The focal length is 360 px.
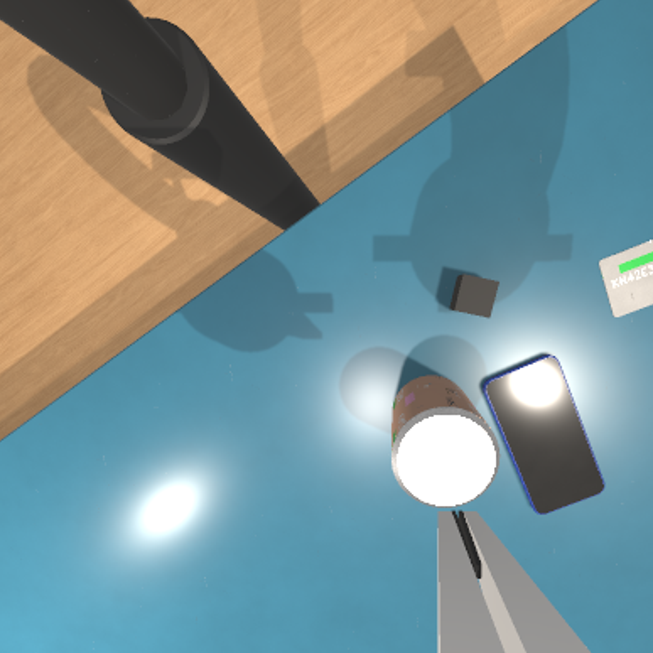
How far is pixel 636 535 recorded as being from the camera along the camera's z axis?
298mm

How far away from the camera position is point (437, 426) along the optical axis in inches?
8.83

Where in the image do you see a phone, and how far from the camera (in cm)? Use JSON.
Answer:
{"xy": [544, 434], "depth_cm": 30.4}

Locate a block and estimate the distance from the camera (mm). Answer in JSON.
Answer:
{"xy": [474, 296], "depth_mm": 290}

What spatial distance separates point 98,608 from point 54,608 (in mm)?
51

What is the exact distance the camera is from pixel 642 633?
0.989 ft

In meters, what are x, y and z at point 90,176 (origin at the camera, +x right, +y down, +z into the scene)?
(-0.600, -0.376, 1.133)

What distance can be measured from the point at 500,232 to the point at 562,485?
0.247 m

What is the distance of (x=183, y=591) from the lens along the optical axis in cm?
39.7

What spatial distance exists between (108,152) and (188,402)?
99.0 centimetres

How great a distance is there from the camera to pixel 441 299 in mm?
324

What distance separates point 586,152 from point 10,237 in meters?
1.392

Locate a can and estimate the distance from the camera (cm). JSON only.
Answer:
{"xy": [441, 444], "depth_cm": 22.5}

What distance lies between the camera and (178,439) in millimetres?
384

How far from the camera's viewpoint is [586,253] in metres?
0.297

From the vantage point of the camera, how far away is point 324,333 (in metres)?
0.347

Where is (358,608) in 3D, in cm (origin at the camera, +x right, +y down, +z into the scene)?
(3.7, 31.1, 36.0)
